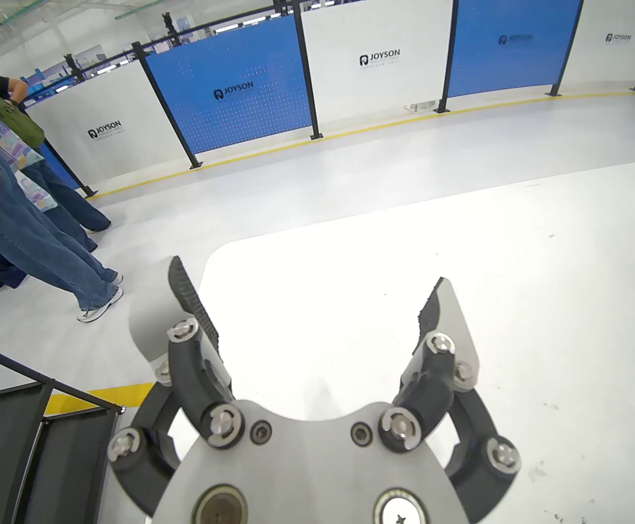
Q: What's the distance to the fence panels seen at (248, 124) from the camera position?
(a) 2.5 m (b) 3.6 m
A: (a)
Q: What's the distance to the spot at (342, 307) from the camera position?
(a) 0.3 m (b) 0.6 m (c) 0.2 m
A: (a)
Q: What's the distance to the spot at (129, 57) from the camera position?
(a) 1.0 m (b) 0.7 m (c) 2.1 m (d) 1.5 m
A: (c)
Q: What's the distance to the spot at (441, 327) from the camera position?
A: 0.1 m
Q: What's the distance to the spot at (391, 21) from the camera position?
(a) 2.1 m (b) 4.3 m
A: (a)
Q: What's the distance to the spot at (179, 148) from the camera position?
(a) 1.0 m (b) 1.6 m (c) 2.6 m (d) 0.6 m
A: (c)
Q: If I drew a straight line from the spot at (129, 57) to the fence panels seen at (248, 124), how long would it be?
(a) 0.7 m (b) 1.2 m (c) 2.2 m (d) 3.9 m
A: (b)
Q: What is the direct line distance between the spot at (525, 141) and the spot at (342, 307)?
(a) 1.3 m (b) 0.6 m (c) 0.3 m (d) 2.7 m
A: (d)
